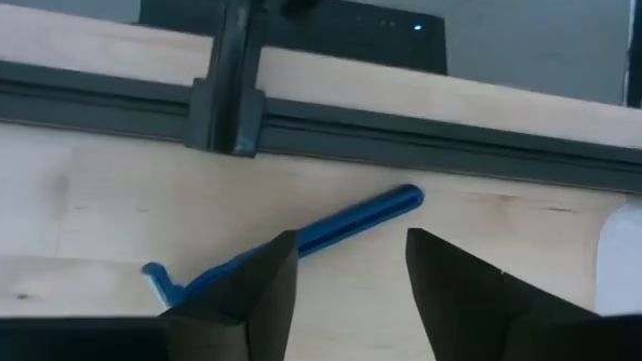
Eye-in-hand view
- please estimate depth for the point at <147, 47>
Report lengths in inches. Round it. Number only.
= 6
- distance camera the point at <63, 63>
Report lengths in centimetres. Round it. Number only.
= 14
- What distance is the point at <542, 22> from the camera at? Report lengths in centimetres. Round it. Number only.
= 92
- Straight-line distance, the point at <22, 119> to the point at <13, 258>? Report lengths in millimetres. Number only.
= 55
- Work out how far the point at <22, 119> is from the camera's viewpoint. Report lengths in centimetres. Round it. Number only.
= 12
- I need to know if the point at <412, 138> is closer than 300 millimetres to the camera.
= Yes.
